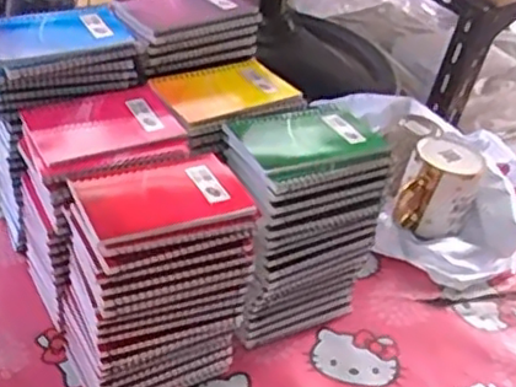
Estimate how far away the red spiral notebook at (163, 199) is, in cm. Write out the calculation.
Edge pixels: (81, 221), (243, 185)
Actual size ≈ 13.5 cm
Size in pixels = √((243 − 81)² + (221 − 185)²) = 166 px
Focal length ≈ 740 px
Depth = focal length × actual size / size in pixels = 740 × 13.5 / 166 = 60.2 cm
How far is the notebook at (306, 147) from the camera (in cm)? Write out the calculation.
Edge pixels: (244, 159), (383, 136)
Actual size ≈ 13.1 cm
Size in pixels = √((383 − 244)² + (159 − 136)²) = 141 px
Depth = focal length × actual size / size in pixels = 740 × 13.1 / 141 = 68.8 cm
